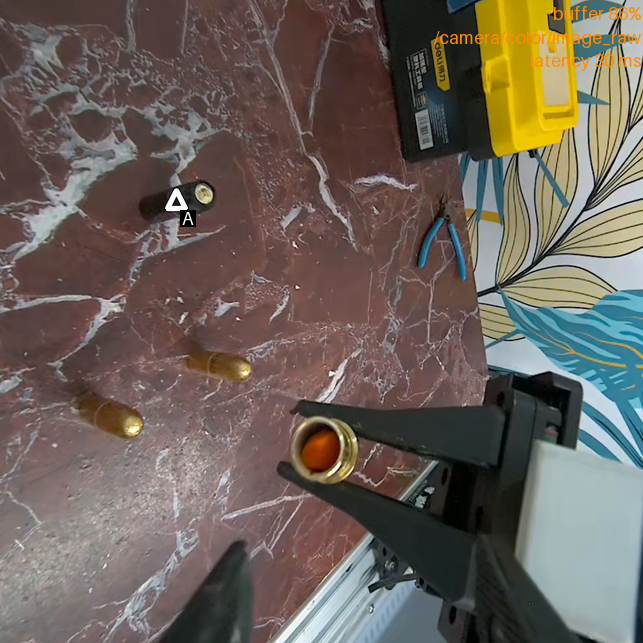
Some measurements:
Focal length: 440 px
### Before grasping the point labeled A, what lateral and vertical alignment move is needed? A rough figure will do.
5 inches left, 1 inch up

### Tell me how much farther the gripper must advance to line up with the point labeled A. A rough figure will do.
9 inches

